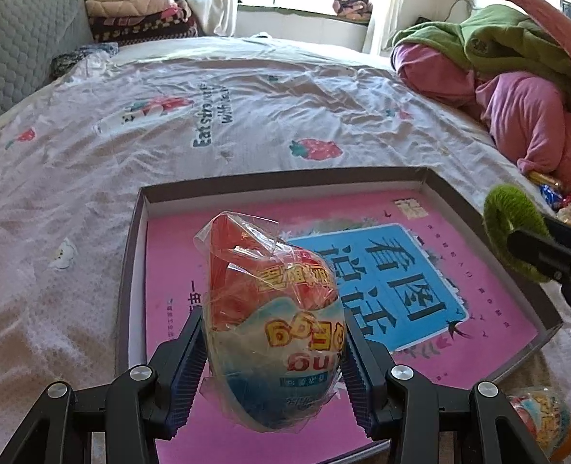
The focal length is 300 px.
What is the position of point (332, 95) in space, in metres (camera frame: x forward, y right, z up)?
(0.550, 0.096, 0.274)

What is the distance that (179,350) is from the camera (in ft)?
0.279

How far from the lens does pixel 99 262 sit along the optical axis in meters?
0.197

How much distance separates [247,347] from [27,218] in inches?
10.87

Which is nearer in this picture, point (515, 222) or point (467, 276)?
point (515, 222)

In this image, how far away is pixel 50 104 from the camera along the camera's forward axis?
421mm

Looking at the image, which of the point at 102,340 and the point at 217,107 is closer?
the point at 102,340

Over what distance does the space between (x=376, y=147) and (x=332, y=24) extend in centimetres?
269.9

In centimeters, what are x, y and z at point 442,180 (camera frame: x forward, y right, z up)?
(29.3, 17.3, 5.7)

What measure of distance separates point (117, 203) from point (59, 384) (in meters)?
0.220

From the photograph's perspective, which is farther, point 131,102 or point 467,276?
point 131,102

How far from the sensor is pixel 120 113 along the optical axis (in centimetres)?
39.6

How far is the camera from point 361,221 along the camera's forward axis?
268 millimetres

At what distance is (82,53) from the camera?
786 millimetres

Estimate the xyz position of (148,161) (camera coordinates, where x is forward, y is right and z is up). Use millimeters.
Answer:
(307, -156, 81)

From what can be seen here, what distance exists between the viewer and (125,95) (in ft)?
1.524

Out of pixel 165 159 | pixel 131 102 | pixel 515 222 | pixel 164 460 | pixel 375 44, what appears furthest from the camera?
pixel 375 44

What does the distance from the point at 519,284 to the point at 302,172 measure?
22.9 cm

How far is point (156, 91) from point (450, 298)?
22.23 inches

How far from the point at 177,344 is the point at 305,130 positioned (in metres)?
0.379

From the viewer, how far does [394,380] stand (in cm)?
7.4

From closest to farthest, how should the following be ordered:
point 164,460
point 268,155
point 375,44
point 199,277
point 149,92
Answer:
point 164,460 → point 199,277 → point 268,155 → point 149,92 → point 375,44

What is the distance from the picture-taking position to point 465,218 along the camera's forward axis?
265mm
